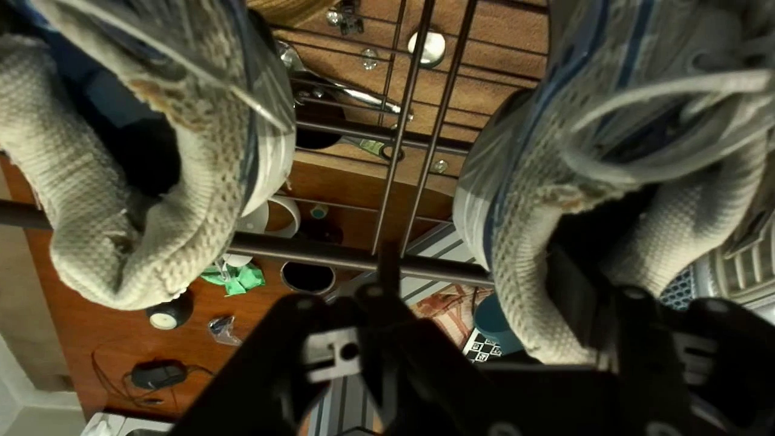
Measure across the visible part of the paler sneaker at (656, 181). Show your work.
Real span ≈ 8.8 cm
Edge pixels: (499, 153), (751, 199)
Apparent span = sqrt((751 - 499)^2 + (199 - 153)^2) = 256 px
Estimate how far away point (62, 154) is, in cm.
15.0
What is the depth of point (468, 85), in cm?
50.8
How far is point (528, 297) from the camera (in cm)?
16.3
